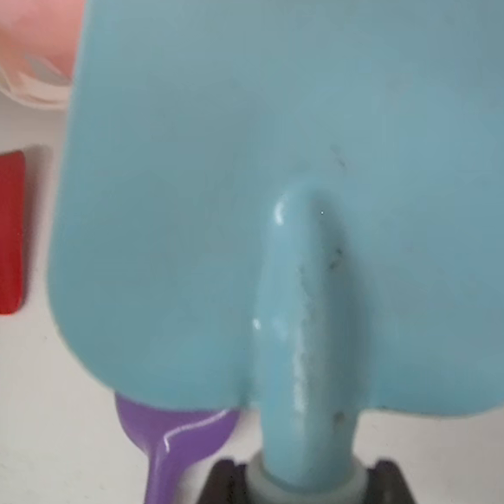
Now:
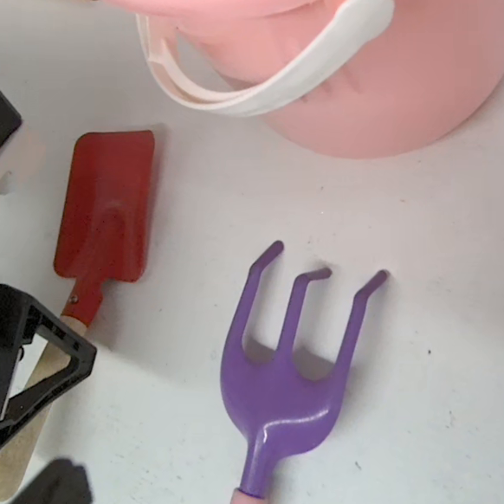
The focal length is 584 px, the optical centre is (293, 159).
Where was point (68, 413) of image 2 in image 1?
out of view
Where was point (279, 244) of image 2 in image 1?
hidden
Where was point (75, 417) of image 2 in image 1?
out of view
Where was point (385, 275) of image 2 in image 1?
hidden
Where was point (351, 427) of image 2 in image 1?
[256, 422]
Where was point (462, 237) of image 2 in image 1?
hidden
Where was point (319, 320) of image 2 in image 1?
hidden
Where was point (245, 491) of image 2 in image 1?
out of view
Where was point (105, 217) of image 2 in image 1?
out of view
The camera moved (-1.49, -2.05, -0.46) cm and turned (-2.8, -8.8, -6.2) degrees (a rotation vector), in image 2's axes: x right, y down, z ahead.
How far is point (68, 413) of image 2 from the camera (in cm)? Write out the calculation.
Match in image 1: out of view, so can't triangulate
Estimated depth ≈ 33.6 cm
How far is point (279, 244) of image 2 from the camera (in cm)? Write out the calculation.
Match in image 1: hidden, so can't triangulate
Estimated depth ≈ 33.0 cm
